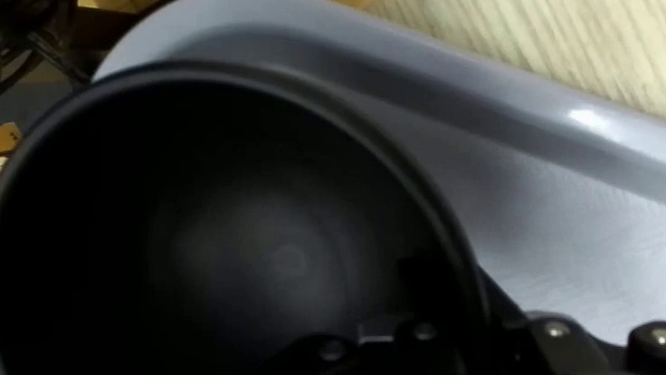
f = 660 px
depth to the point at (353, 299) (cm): 19
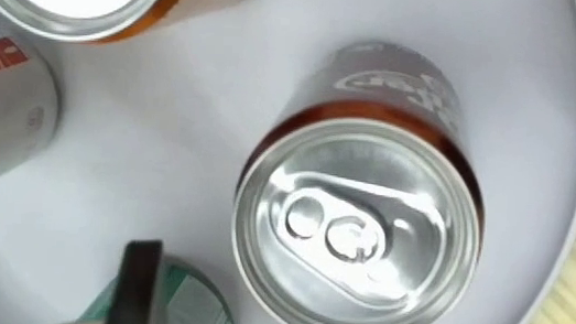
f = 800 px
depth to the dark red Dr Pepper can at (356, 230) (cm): 18
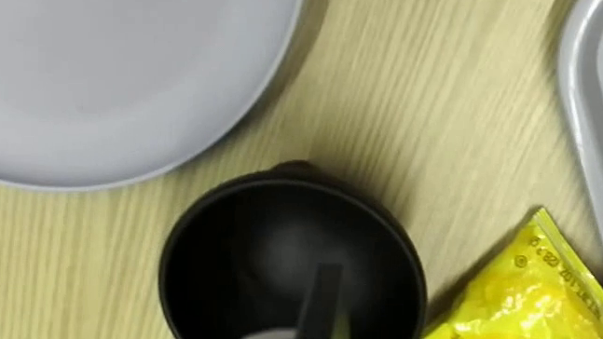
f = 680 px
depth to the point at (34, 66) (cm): 35
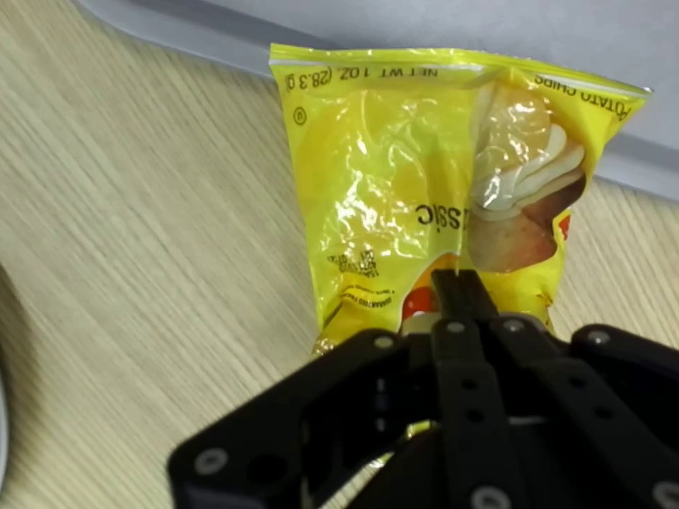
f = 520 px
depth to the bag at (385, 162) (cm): 17
